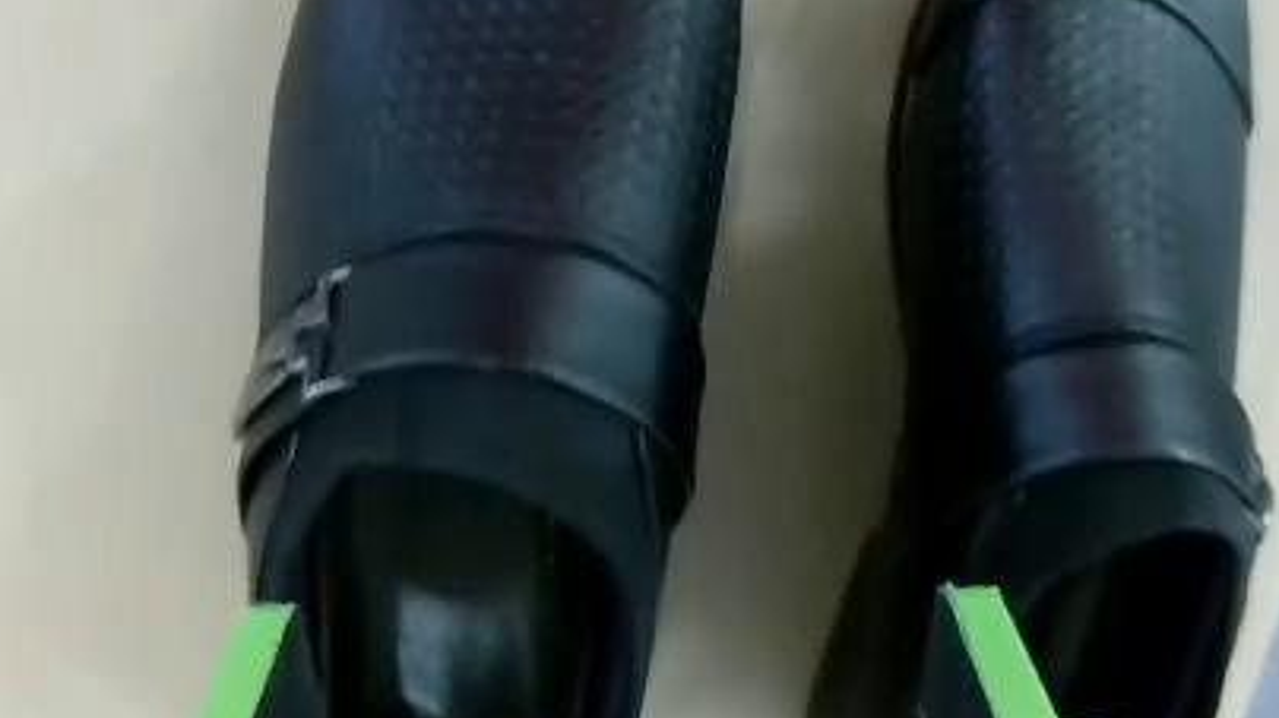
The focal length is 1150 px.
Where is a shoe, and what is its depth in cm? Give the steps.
Pixel: (511, 74)
Edge pixels: (264, 273), (698, 321)
Apparent size = sqrt((698 - 264)**2 + (321 - 273)**2) = 437 px
Actual size ~ 7.7 cm
Depth = focal length * actual size / apparent size = 1150 * 7.7 / 437 = 20.3 cm
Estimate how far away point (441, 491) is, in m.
0.172
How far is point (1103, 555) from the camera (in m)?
0.171
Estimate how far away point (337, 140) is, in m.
0.197
